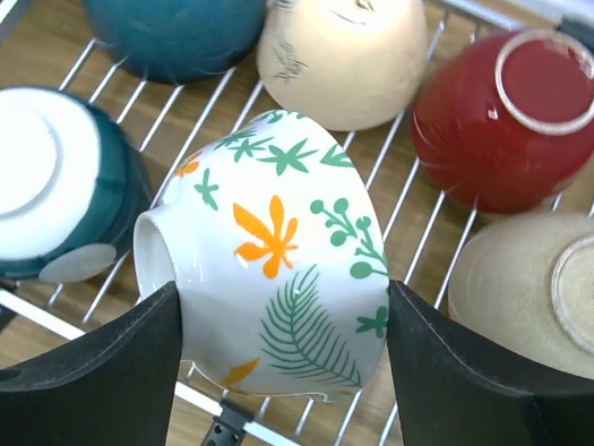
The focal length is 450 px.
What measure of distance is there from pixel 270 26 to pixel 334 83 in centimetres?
5.9

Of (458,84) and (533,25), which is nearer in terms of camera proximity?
(458,84)

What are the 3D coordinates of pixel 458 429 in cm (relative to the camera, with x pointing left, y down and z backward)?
(-2.8, 3.5, -7.4)

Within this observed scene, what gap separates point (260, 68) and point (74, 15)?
0.589 ft

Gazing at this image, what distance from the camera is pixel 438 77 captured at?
278 mm

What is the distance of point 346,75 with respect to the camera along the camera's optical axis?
259mm

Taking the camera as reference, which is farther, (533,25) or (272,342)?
(533,25)

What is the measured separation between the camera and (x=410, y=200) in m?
0.334

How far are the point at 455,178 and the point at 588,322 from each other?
4.37 inches

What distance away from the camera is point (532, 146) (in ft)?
0.788

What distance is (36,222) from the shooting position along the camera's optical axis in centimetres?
21.8

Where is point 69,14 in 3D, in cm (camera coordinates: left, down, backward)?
(18.3, -16.8, -36.1)

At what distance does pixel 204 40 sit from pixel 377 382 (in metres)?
0.250

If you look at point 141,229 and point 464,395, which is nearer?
point 464,395

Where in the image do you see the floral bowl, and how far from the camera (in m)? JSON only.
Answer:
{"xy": [267, 288], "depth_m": 0.129}

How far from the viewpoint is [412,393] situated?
0.107 meters

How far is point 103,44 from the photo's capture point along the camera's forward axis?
0.291 meters

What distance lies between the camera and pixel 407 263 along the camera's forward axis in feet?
1.059
